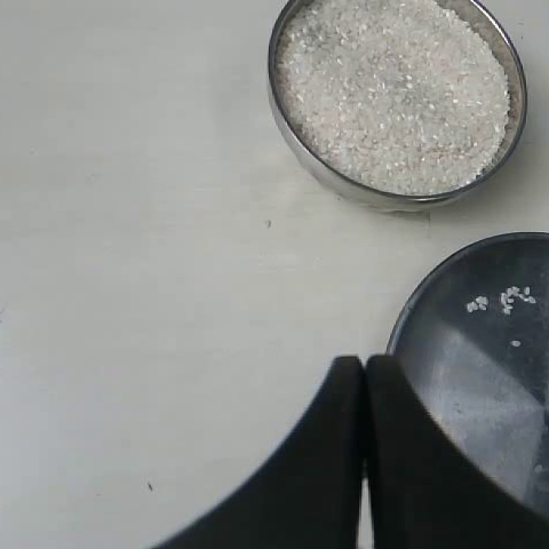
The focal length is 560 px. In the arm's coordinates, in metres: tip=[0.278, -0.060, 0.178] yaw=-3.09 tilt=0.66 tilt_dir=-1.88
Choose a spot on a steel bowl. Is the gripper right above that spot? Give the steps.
Steel bowl: pixel (396, 200)
Where the gripper would land: (267, 396)
Error right in the image: about 0.051 m
Error up in the image: about 0.091 m
Image right, in the arm's axes = (cos(yaw), sin(yaw)) = (cos(-3.09), sin(-3.09)) = (-0.999, -0.052)
Image up, in the arm's axes = (-sin(yaw), cos(yaw)) = (0.052, -0.999)
Move = error right * image right + error up * image up = 0.051 * (-0.999, -0.052) + 0.091 * (0.052, -0.999) = (-0.046, -0.094) m
Target = tip + move = (0.278, -0.060) + (-0.046, -0.094) = (0.232, -0.154) m
Distance to move = sqrt((-0.046)^2 + (-0.094)^2) = 0.105 m
Lined up (within 0.02 m)? 0.105 >= 0.02, so no
